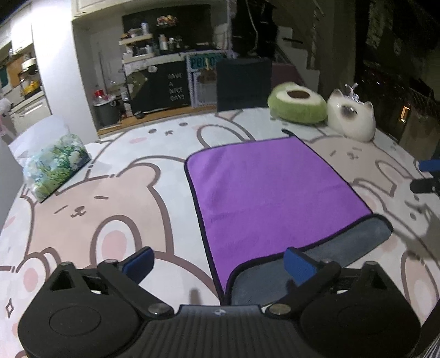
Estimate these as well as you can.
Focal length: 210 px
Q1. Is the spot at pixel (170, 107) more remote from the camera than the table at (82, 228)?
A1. Yep

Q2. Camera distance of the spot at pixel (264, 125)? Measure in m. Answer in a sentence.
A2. Seen from the camera, the spot at pixel (264, 125) lies at a depth of 0.527m.

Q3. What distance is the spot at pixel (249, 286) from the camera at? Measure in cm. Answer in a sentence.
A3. Seen from the camera, the spot at pixel (249, 286) lies at a depth of 20.8cm.

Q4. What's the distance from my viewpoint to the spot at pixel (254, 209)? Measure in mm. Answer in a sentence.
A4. Along the camera's viewing axis, the spot at pixel (254, 209) is 311mm out.

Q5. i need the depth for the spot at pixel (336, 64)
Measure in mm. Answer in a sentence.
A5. The distance between the lens and the spot at pixel (336, 64) is 2157mm.

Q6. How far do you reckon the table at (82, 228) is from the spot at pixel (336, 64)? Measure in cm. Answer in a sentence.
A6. The distance of the table at (82, 228) from the spot at pixel (336, 64) is about 340.7cm.

